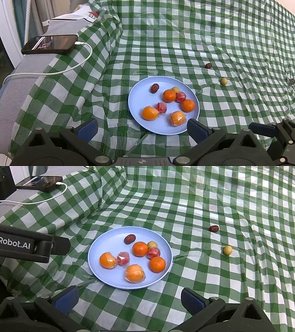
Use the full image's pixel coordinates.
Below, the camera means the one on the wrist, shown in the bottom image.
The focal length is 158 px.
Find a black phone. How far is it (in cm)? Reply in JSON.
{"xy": [40, 183], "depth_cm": 36.6}
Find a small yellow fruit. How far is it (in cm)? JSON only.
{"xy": [227, 250], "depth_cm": 37.0}
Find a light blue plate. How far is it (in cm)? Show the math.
Pixel: (100, 249)
Edges: (87, 258), (172, 258)
Apparent size = 172 - 87 = 85 px
Real size ≈ 19.5 cm
Depth = focal length × real size / apparent size = 158 × 19.5 / 85 = 36.2 cm
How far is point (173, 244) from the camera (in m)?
0.417
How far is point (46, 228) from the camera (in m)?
0.332
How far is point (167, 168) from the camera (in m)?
0.570
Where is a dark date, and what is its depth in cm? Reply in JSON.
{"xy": [214, 229], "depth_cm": 43.5}
